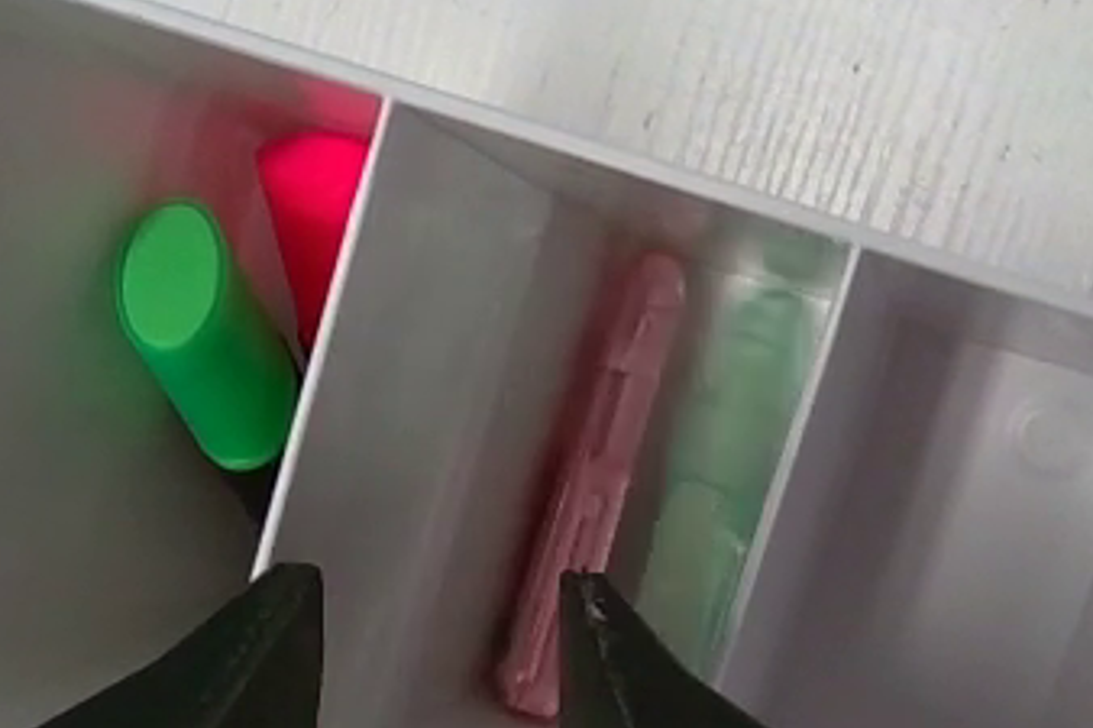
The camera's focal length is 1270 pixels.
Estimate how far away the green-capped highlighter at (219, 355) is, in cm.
18.0
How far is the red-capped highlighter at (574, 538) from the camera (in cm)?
22.8
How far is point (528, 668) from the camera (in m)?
0.23
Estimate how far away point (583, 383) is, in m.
0.23
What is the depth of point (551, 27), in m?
0.25
